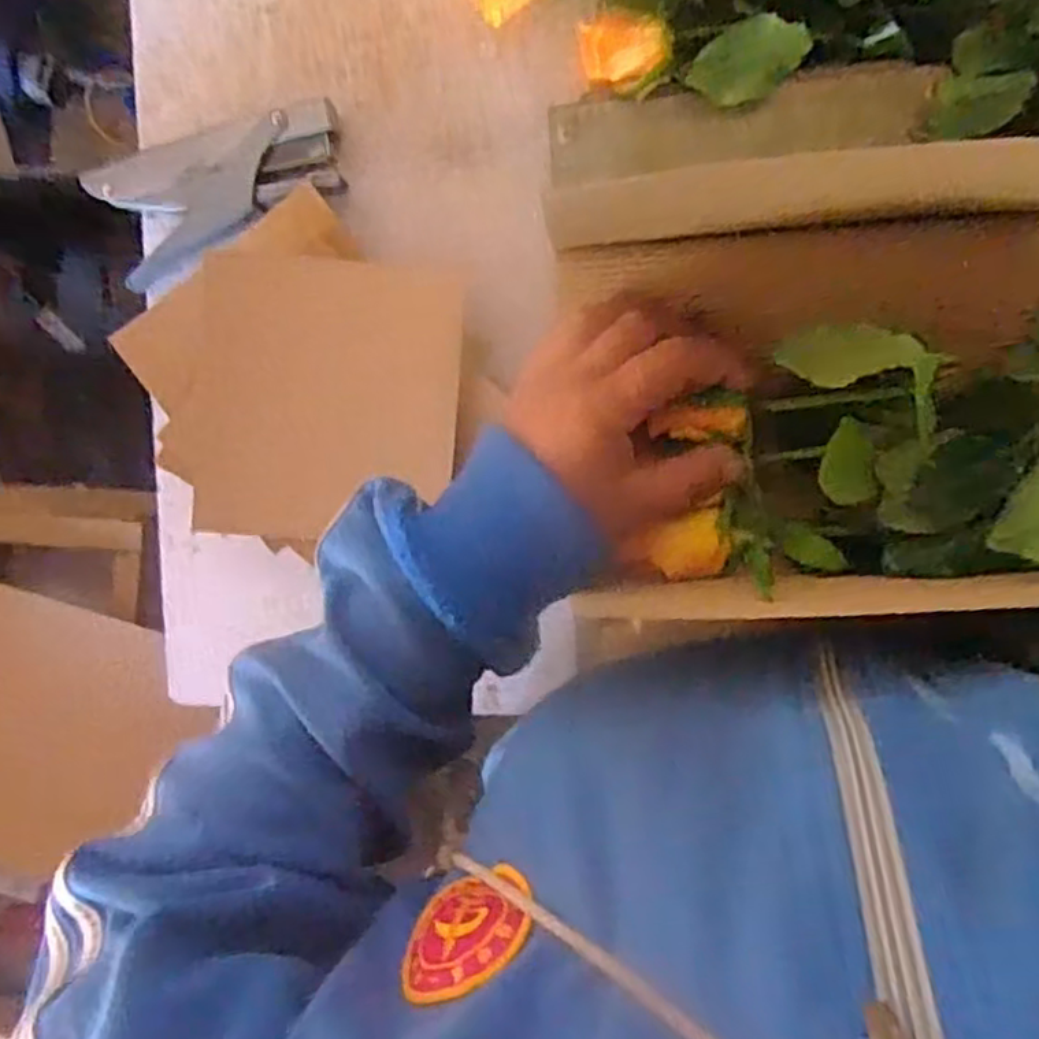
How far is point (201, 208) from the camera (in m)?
0.504
